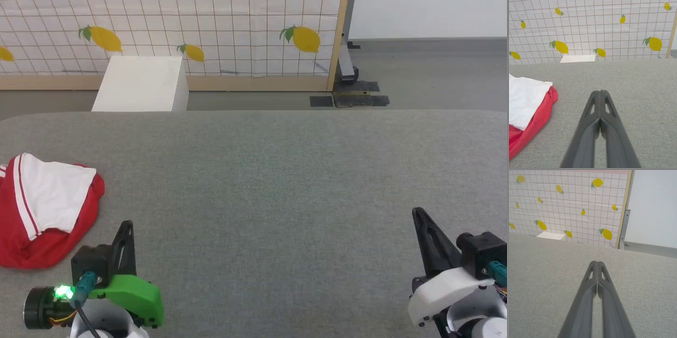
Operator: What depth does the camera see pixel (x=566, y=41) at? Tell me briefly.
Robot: The distance from the camera to pixel (x=566, y=41) is 95.6 cm.
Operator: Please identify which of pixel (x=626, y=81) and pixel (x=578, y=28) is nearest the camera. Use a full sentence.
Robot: Comparing pixel (x=626, y=81) and pixel (x=578, y=28), the smaller distance from the camera belongs to pixel (x=626, y=81).
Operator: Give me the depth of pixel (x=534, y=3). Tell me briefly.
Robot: The camera sees pixel (x=534, y=3) at a depth of 82.8 cm.
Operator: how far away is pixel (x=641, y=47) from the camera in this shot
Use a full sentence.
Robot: The distance between the camera and pixel (x=641, y=47) comes out to 94.2 cm.
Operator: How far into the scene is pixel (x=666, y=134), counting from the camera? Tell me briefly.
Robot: In camera coordinates, pixel (x=666, y=134) has a depth of 23.4 cm.
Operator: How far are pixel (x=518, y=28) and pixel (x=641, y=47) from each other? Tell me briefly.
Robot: distance from pixel (x=518, y=28) to pixel (x=641, y=47) is roughly 78.7 cm
